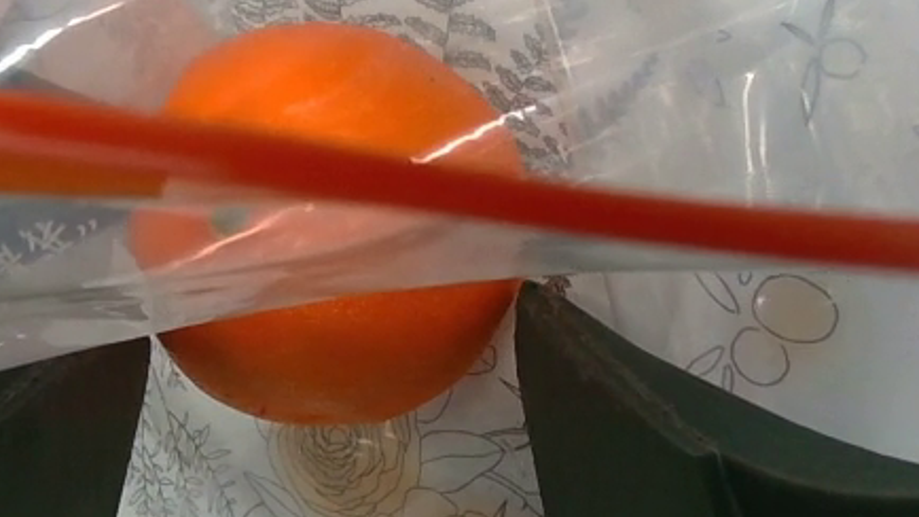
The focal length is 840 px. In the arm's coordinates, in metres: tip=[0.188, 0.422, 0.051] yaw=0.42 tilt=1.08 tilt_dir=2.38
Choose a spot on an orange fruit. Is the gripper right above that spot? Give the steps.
Orange fruit: pixel (365, 359)
Going straight down, the gripper lands at: (331, 306)
Offset right in the image ≈ 0.012 m
Offset up in the image ≈ -0.008 m
Image right, in the arm's axes = (cos(yaw), sin(yaw)) = (cos(0.42), sin(0.42)) = (0.913, 0.408)
Image up, in the arm's axes = (-sin(yaw), cos(yaw)) = (-0.408, 0.913)
Move = offset right · image right + offset up · image up = 0.012 · (0.913, 0.408) + (-0.008) · (-0.408, 0.913) = (0.014, -0.002) m
New position = tip + move = (0.188, 0.422) + (0.014, -0.002) = (0.202, 0.420) m
Distance to move = √(0.014² + (-0.002)²) = 0.014 m
Lined up (within 0.02 m)? 0.014 < 0.02, so yes
